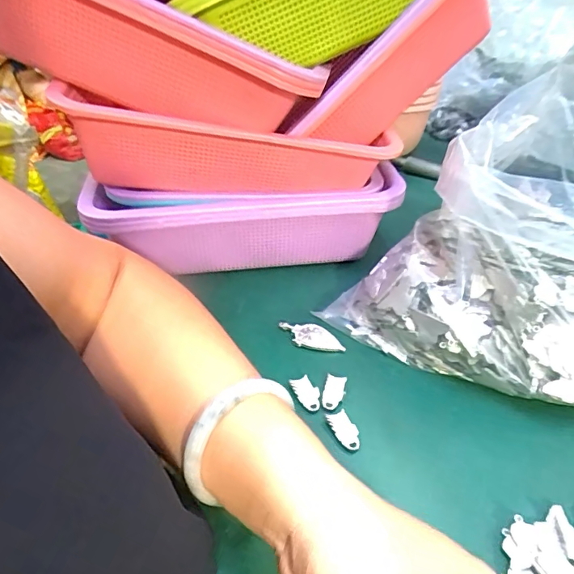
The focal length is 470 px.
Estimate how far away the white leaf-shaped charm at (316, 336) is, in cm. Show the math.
Opposite edges: (278, 323), (345, 351)
Physical size ≈ 6.2 cm
Apparent size = √((345 − 278)² + (351 − 323)²) = 73 px
Distance = focal length × physical size ÷ apparent size = 470 × 6.2 ÷ 73 = 39.9 cm
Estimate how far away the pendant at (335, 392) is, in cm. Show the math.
Opposite edges: (336, 376), (330, 411)
Physical size ≈ 2.7 cm
Apparent size = √((336 − 330)² + (411 − 376)²) = 36 px
Distance = focal length × physical size ÷ apparent size = 470 × 2.7 ÷ 36 = 35.2 cm
